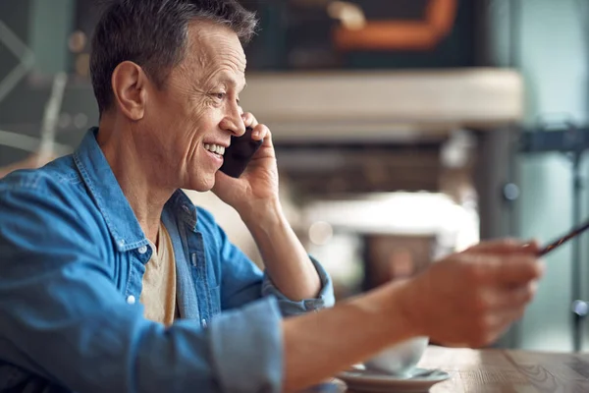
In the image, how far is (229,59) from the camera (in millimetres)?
1230

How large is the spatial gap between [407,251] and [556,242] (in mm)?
16117

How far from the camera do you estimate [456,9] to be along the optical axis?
627 cm

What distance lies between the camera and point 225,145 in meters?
1.29

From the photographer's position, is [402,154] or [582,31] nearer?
[582,31]

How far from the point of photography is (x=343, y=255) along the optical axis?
55.6 ft

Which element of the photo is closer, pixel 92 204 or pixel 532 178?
pixel 92 204

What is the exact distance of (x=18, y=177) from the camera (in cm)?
95

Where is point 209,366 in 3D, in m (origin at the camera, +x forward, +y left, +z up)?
(0.72, 0.09, -0.18)

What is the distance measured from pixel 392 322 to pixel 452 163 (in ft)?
28.6

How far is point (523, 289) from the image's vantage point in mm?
711

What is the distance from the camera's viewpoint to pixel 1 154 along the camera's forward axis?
4543 millimetres

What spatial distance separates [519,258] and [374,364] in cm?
35

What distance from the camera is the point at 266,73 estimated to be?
18.6 ft

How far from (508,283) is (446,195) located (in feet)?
38.3

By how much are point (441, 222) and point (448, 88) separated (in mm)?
9345

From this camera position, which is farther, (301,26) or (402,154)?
(402,154)

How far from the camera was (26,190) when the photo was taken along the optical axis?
91 cm

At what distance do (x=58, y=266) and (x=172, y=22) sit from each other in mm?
514

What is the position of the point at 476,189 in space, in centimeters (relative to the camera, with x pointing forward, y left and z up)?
(588, -153, 6)

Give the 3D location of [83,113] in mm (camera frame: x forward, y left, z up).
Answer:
(5039, 1521, 599)

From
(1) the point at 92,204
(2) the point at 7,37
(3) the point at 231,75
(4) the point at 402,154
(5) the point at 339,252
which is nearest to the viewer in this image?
(1) the point at 92,204

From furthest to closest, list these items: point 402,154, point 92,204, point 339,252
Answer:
point 339,252 → point 402,154 → point 92,204
